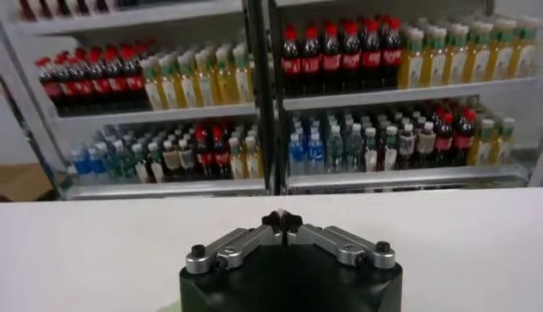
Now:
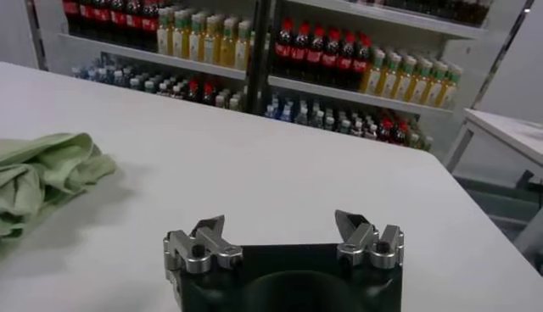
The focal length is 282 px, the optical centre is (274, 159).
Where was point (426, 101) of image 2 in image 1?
[493, 75]
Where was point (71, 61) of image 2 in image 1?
[72, 142]
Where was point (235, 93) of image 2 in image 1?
[250, 129]
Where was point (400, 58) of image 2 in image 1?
[444, 30]
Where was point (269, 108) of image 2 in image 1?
[293, 137]
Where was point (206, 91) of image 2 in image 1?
[216, 137]
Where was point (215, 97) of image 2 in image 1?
[227, 140]
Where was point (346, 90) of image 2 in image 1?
[382, 90]
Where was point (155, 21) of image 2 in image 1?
[140, 77]
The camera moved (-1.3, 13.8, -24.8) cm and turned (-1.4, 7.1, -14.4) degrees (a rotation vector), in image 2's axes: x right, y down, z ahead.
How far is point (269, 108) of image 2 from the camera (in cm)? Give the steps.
In image 1: (293, 137)
Lens distortion: small
Corrected for the turn = (293, 137) rotated by (1.4, -7.1, 14.4) degrees = (264, 131)
Shift in y = 131 - 108 = 23 px
Pixels from centre = 131 - 159 = -28 px
Depth = (focal length * move down - pixels from centre * move ahead) / shift = (282 * 13.8 - (-28) * (-24.8)) / 23 = (3891.6 - 694.4) / 23 = 3197.2 / 23 = 139.0 cm
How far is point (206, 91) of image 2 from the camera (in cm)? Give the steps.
In image 1: (216, 137)
Lens distortion: small
Corrected for the turn = (216, 137) rotated by (1.4, -7.1, 14.4) degrees = (187, 111)
Shift in y = 111 - 91 = 20 px
Pixels from centre = 111 - 159 = -48 px
Depth = (focal length * move down - pixels from centre * move ahead) / shift = (282 * 13.8 - (-48) * (-24.8)) / 20 = (3891.6 - 1190.4) / 20 = 2701.2 / 20 = 135.1 cm
